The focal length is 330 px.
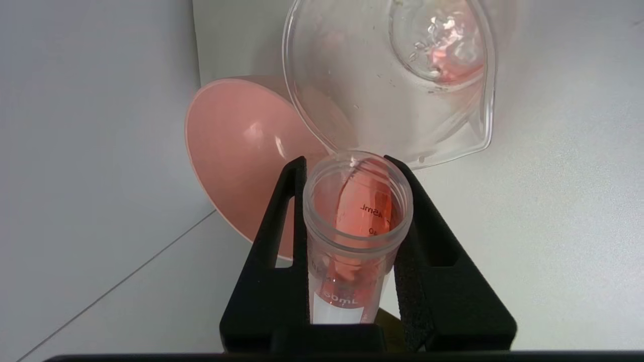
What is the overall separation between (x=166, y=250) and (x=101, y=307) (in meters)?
0.09

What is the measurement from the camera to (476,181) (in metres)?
0.23

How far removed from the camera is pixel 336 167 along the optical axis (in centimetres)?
10.7

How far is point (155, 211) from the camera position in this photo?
354 millimetres

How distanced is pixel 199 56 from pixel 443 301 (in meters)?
0.32

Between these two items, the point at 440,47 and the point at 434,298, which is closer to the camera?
the point at 434,298

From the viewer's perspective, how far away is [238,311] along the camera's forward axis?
0.226 ft

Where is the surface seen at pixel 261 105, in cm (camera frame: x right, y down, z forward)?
(-4.5, -5.8, 25.7)

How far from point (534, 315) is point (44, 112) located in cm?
40.5

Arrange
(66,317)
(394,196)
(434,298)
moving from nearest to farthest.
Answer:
(434,298) < (394,196) < (66,317)

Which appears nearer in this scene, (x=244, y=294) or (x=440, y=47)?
(x=244, y=294)

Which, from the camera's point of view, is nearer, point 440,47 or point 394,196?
point 394,196

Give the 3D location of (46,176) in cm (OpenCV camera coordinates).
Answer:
(-20.4, -0.1, 24.1)

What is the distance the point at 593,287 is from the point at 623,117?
128mm

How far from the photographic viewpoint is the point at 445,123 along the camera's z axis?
0.736ft

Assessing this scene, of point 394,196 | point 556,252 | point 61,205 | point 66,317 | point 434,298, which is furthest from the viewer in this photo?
point 66,317

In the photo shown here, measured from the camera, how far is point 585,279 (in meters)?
0.23

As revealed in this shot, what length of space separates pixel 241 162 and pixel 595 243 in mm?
274

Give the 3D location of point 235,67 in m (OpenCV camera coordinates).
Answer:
(-0.076, -0.101, 0.294)

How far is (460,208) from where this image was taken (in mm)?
253

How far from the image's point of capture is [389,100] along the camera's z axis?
0.23 meters

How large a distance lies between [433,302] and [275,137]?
236mm

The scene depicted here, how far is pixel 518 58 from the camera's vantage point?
18.2cm
